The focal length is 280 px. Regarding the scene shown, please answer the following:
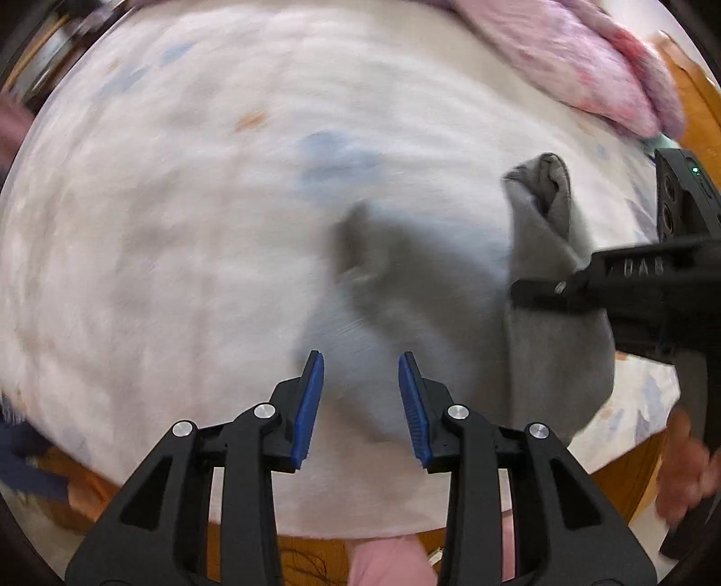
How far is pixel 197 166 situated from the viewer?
0.772 feet

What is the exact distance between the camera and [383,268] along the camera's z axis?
0.237 m

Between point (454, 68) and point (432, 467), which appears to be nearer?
point (432, 467)

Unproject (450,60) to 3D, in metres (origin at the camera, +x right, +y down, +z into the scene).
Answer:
(0.145, -0.371, 0.313)

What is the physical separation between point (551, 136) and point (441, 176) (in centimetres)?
27.8

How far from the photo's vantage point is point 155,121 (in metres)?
0.229

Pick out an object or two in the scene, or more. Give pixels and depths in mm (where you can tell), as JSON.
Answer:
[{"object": "bedspread", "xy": [180, 226], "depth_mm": 225}, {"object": "pink quilt", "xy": [586, 59]}]

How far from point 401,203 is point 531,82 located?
431mm

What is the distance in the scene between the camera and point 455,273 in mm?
241

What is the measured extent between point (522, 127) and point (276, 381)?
1.539 feet

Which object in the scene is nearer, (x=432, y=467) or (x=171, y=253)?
(x=432, y=467)

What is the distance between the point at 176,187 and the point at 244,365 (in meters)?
0.195

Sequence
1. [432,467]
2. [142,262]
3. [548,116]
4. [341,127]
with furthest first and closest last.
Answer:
[548,116] > [341,127] > [142,262] > [432,467]

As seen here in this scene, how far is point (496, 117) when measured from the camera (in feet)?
1.015

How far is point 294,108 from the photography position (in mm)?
260

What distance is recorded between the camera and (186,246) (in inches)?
8.83

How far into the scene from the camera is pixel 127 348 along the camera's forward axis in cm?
20.5

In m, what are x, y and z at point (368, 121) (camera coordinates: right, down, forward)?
(0.009, -0.193, 0.272)
